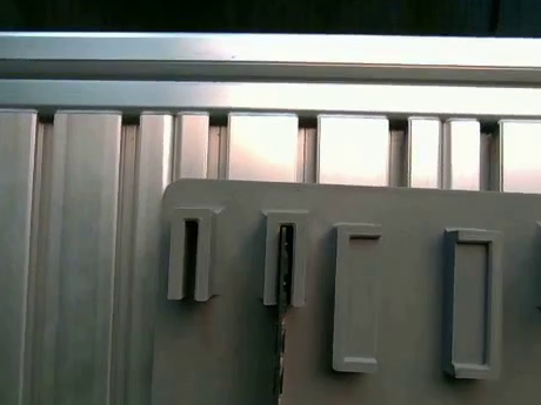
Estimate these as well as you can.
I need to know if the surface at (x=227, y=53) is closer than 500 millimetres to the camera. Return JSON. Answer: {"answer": true}
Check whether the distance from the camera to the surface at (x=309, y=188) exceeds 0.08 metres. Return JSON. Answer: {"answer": true}
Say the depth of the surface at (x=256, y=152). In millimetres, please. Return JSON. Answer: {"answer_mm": 203}
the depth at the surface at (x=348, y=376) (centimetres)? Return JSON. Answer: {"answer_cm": 17.9}
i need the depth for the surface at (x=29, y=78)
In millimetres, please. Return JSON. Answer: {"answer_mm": 200}
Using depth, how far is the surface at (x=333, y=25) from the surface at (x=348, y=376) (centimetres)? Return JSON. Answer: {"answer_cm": 97.7}
